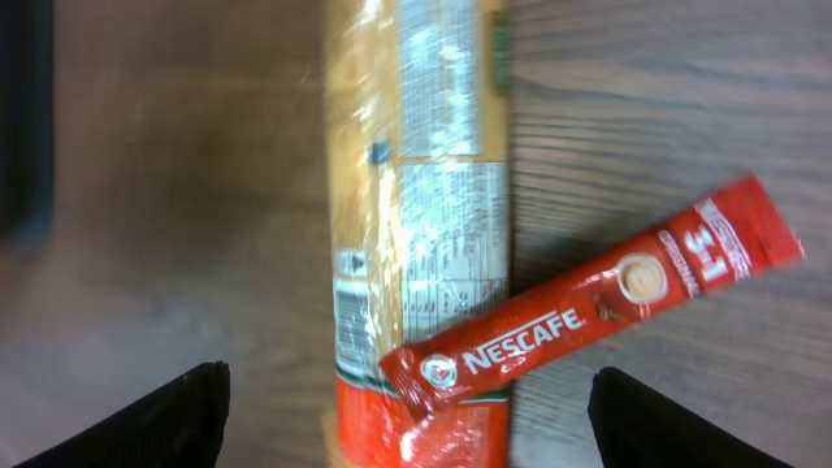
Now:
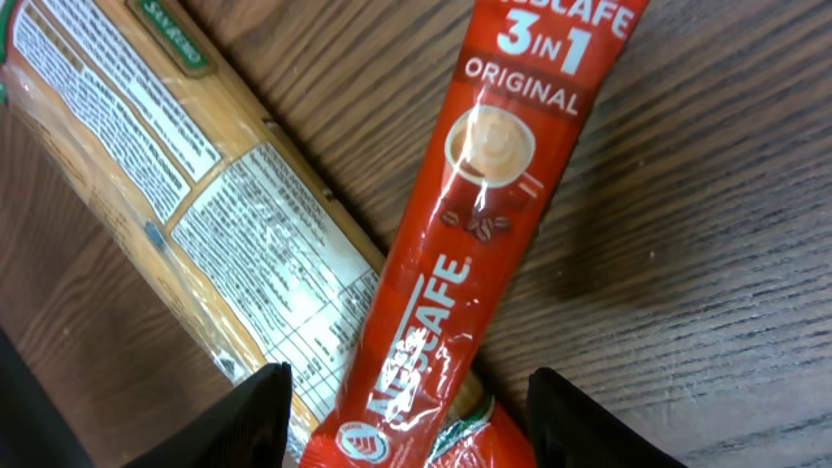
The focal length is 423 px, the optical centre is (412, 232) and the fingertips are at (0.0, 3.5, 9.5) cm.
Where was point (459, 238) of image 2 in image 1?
[589, 308]
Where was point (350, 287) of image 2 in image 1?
[490, 281]
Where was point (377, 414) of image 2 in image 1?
[464, 361]
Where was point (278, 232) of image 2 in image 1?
[476, 220]
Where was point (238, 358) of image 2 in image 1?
[375, 266]
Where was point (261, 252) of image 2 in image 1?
[456, 225]
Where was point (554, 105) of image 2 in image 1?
[686, 286]
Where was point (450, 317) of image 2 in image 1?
[550, 341]
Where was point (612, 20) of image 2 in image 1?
[740, 272]
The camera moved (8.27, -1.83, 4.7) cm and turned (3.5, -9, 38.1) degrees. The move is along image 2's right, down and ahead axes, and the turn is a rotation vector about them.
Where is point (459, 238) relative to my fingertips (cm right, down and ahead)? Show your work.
Match in image 1: (589, 308)
Lens distortion: small
Without the rotation = (589, 308) rotated by (-3.5, 9, -38.1) degrees = (689, 180)
Disparity in x = 689 - 459 = 230 px
Pixels from centre = 689 - 412 = 277 px
Depth = (focal length * move right - pixels from centre * move ahead) / disparity = (423 * 8.27 - 277 * 4.7) / 230 = (3498.21 - 1301.9) / 230 = 2196.31 / 230 = 9.5 cm
Right of the camera = (x - centre x) * depth / focal length = (459 - 412) * 9.5 / 423 = 1.1 cm
Down from the camera = (y - centre y) * depth / focal length = (238 - 232) * 9.5 / 423 = 0.1 cm
From the fingertips = (right, down, depth) - fingertips = (1.1, 0.1, 9.5) - (0.0, 3.5, 9.5) = (1.1, -3.4, 0.0) cm
Between the fingers? no
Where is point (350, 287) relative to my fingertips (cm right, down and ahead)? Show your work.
Match in image 1: (490, 281)
Lens distortion: small
Without the rotation = (490, 281) rotated by (-3.5, 9, -38.1) degrees = (580, 224)
Disparity in x = 580 - 350 = 230 px
Pixels from centre = 580 - 412 = 168 px
Depth = (focal length * move right - pixels from centre * move ahead) / disparity = (423 * 8.27 - 168 * 4.7) / 230 = (3498.21 - 789.6) / 230 = 2708.61 / 230 = 11.8 cm
Right of the camera = (x - centre x) * depth / focal length = (350 - 412) * 11.8 / 423 = -1.7 cm
Down from the camera = (y - centre y) * depth / focal length = (287 - 232) * 11.8 / 423 = 1.5 cm
From the fingertips = (right, down, depth) - fingertips = (-1.7, 1.5, 11.8) - (0.0, 3.5, 9.5) = (-1.7, -2.0, 2.3) cm
Between the fingers? no
